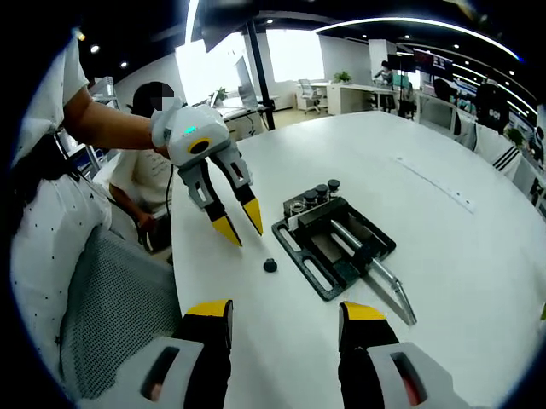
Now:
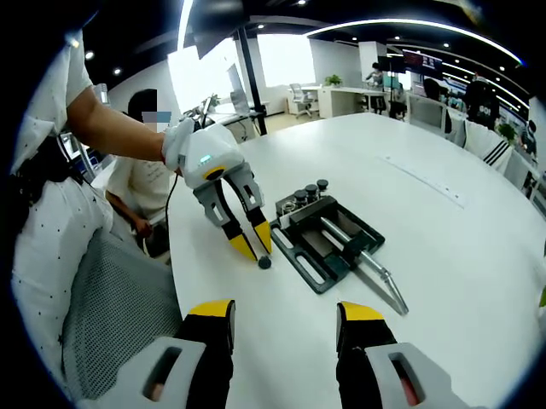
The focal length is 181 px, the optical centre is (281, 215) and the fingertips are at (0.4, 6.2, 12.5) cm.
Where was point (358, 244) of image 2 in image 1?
[369, 251]
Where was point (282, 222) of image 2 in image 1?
[290, 224]
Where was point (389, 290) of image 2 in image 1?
[399, 299]
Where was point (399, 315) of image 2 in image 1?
[407, 325]
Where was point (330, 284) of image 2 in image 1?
[338, 291]
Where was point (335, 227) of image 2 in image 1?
[346, 231]
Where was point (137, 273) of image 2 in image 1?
[137, 271]
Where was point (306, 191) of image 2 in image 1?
[316, 191]
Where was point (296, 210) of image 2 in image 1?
[305, 212]
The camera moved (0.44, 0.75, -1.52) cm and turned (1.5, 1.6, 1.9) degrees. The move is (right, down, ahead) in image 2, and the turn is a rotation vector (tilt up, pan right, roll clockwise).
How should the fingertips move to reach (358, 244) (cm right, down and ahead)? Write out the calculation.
Same point in image 1: (369, 251)
Lens distortion: small
Corrected for the turn = (369, 251) rotated by (-1.5, -1.6, -1.9) degrees = (364, 253)
Parallax in y = 253 − 244 = 9 px, too small to triangulate
Depth by eye ≈ 21.0 cm
Right of the camera ≈ 9.7 cm
Down from the camera ≈ 3.6 cm
From the fingertips = (right, down, depth) − fingertips = (9.7, 3.6, 21.0) − (0.4, 6.2, 12.5) = (9.3, -2.6, 8.5) cm
Between the fingers? no
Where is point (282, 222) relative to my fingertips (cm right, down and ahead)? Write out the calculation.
Same point in image 1: (290, 224)
Lens distortion: small
Corrected for the turn = (290, 224) rotated by (-1.5, -1.6, -1.9) degrees = (285, 229)
Parallax in y = 229 − 222 = 7 px, too small to triangulate
Depth by eye ≈ 26.6 cm
Right of the camera = (x − centre x) × depth / focal length = (282 − 281) × 26.6 / 181 = 0.1 cm
Down from the camera = (y − centre y) × depth / focal length = (222 − 215) × 26.6 / 181 = 1.0 cm
From the fingertips = (right, down, depth) − fingertips = (0.1, 1.0, 26.6) − (0.4, 6.2, 12.5) = (-0.3, -5.2, 14.1) cm
Between the fingers? no
